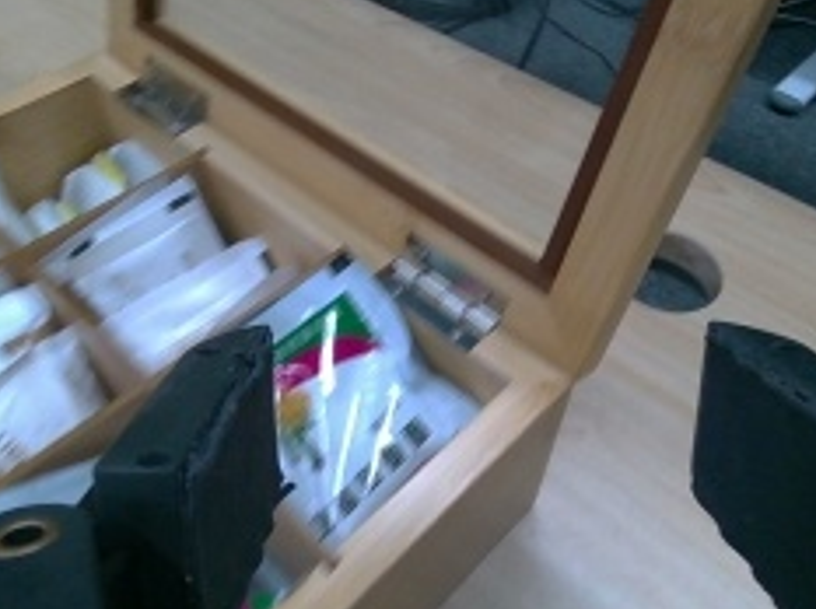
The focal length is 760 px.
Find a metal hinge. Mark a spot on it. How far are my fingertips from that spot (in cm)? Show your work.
Where the fingertips would meet: pixel (482, 366), depth ≈ 11.2 cm
Metal hinge: pixel (425, 278), depth ≈ 22.7 cm
Ahead = object depth - fingertip depth = 22.7 - 11.2 = 11.5 cm
Right of the fingertips ≈ -0.8 cm
Down from the fingertips ≈ -1.9 cm
Total distance = sqrt(ahead^2 + right^2 + down^2) = sqrt(11.5^2 + (-0.8)^2 + (-1.9)^2) = 11.7 cm
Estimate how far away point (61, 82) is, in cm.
28.5
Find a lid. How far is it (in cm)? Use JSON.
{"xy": [530, 180], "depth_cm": 37.3}
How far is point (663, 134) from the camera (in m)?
0.172
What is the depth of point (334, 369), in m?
0.223
